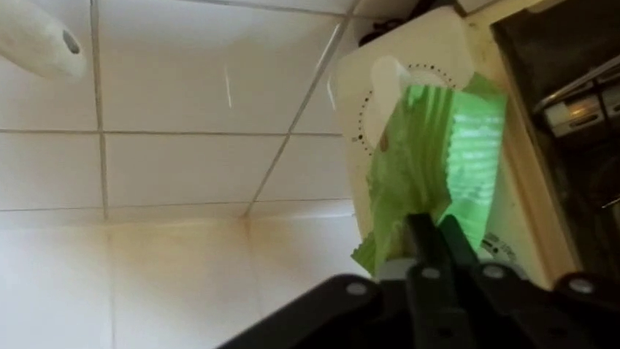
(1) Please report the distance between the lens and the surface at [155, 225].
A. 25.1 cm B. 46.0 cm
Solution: B
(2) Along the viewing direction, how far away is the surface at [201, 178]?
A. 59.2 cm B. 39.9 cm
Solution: B
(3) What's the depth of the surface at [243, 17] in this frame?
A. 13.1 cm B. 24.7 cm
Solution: B
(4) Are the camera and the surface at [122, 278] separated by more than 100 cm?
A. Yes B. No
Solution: B
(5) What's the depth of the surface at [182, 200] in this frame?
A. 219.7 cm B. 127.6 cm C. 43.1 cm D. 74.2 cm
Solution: C
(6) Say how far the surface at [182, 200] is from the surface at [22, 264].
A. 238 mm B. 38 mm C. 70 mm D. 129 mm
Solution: D
